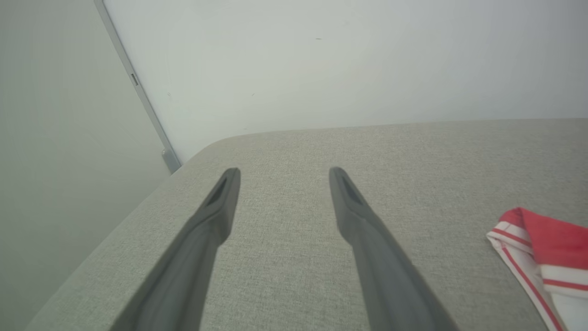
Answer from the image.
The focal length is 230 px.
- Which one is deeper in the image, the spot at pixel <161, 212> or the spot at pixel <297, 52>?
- the spot at pixel <297, 52>
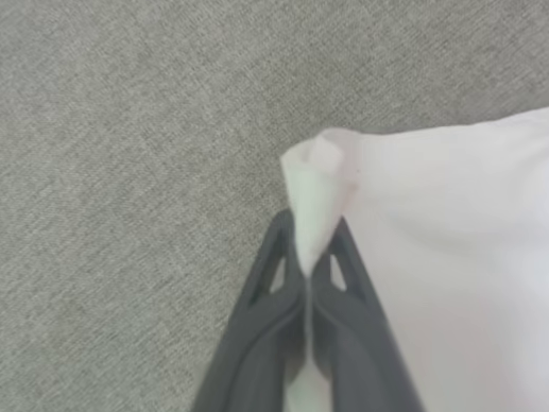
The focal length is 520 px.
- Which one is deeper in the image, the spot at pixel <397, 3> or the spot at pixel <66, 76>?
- the spot at pixel <66, 76>
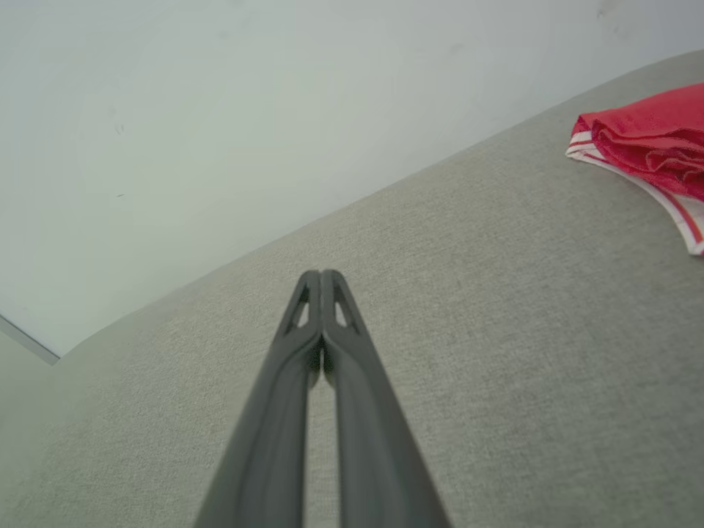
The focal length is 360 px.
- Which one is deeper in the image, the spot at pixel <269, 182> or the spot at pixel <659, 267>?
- the spot at pixel <269, 182>
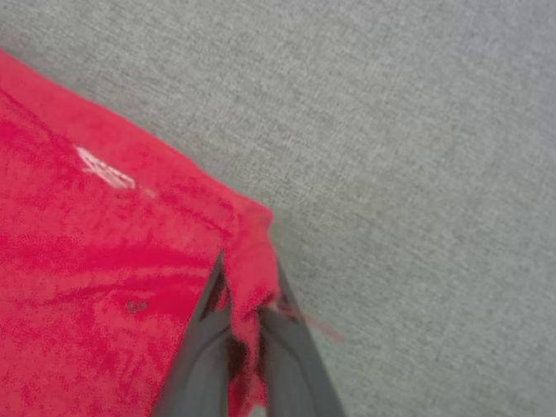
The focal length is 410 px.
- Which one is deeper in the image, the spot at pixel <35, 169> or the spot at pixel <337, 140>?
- the spot at pixel <337, 140>
